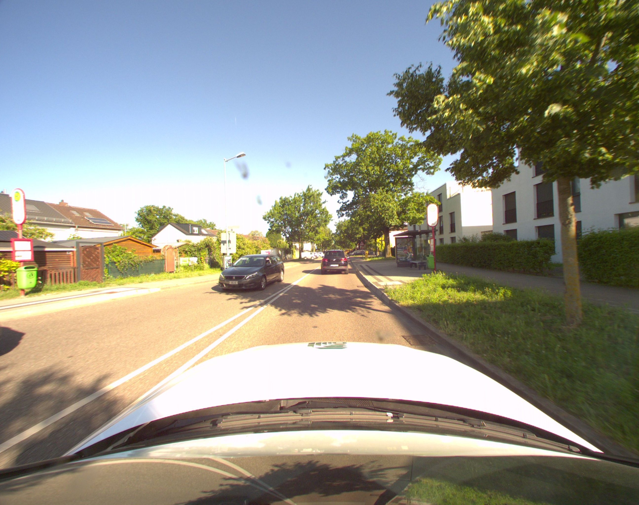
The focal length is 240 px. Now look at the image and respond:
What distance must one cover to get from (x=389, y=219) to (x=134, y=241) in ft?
73.0

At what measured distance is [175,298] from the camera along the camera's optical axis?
27.4 feet

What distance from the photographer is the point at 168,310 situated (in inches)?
256

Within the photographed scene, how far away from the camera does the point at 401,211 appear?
2823 cm

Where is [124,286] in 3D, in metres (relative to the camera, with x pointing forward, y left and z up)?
(10.21, 8.52, -1.49)

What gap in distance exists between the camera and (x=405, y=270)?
1467cm

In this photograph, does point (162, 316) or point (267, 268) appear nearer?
point (162, 316)

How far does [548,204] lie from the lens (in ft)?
51.3

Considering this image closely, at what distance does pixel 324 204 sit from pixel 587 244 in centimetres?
3667

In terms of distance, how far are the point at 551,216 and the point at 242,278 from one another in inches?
745

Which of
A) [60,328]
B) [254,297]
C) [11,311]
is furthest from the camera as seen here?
[254,297]

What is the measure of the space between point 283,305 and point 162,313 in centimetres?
313

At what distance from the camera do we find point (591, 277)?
25.2 feet

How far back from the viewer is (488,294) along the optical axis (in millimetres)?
6580

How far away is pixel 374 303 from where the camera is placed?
718 cm

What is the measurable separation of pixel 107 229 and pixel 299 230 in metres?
26.7

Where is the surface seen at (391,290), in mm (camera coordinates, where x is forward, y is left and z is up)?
(7467, -2093, -1228)

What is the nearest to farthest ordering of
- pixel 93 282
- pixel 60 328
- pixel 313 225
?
pixel 60 328
pixel 93 282
pixel 313 225

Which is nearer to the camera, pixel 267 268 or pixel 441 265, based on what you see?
pixel 267 268

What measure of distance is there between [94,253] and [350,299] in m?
12.9

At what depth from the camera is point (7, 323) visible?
11.5ft

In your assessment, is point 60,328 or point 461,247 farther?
point 461,247

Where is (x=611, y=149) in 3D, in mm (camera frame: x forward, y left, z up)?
(3060, -3684, 1287)
